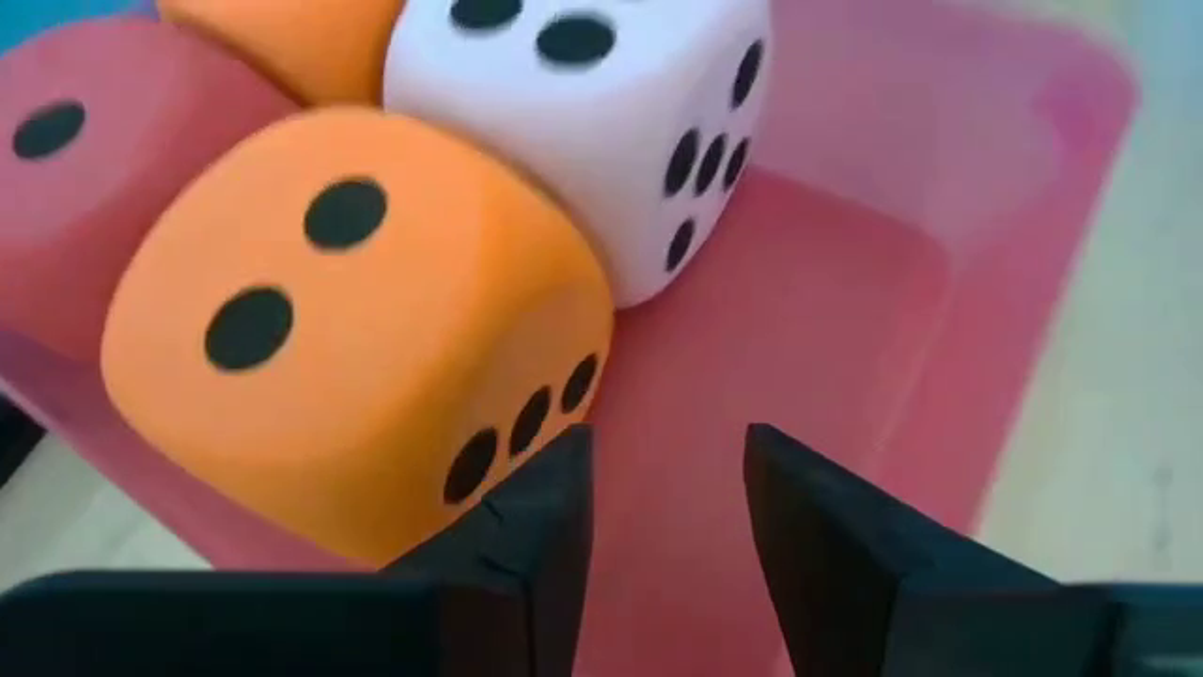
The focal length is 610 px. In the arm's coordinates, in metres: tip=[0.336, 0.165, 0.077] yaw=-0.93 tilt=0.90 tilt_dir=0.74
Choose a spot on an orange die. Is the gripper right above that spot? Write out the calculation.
Orange die: pixel (358, 330)
Where the gripper would land: (676, 539)
Error right in the image ≈ -0.050 m
Error up in the image ≈ 0.016 m
Image right, in the arm's axes = (cos(yaw), sin(yaw)) = (cos(-0.93), sin(-0.93)) = (0.598, -0.802)
Image up, in the arm's axes = (-sin(yaw), cos(yaw)) = (0.802, 0.598)
Move = error right · image right + error up · image up = -0.050 · (0.598, -0.802) + 0.016 · (0.802, 0.598) = (-0.017, 0.050) m
New position = tip + move = (0.336, 0.165) + (-0.017, 0.050) = (0.319, 0.215) m
Length of the move = √((-0.017)² + 0.050²) = 0.053 m
Lined up (within 0.02 m)? 0.053 ≥ 0.02, so no
